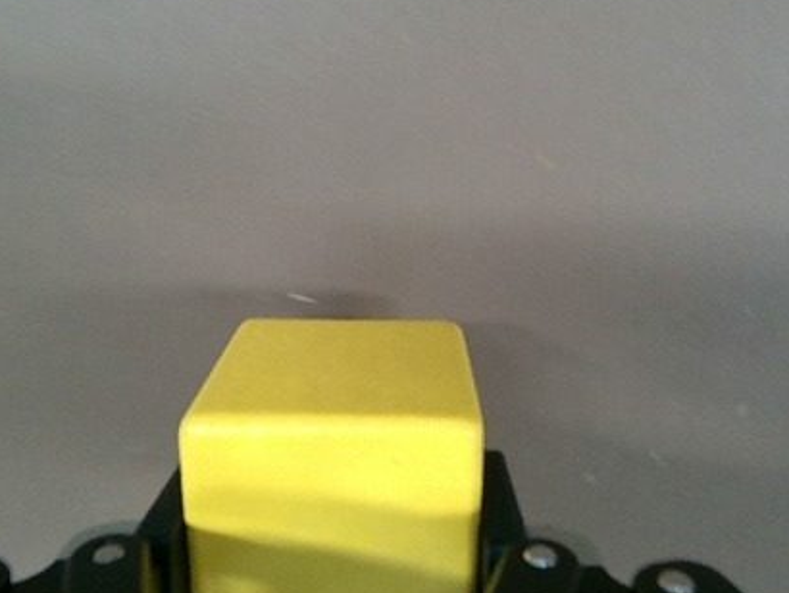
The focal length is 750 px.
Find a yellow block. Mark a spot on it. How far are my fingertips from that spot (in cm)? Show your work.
Where the fingertips would meet: pixel (350, 491), depth ~ 16.4 cm
Yellow block: pixel (331, 434), depth ~ 12.1 cm
Ahead = object depth - fingertip depth = 12.1 - 16.4 = -4.3 cm
Right of the fingertips ~ 0.0 cm
Down from the fingertips ~ -2.5 cm
Total distance = sqrt(ahead**2 + right**2 + down**2) = sqrt((-4.3)**2 + 0.0**2 + (-2.5)**2) = 5.0 cm
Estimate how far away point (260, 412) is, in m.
0.12
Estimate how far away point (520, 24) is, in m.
0.18
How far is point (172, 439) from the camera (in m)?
0.21
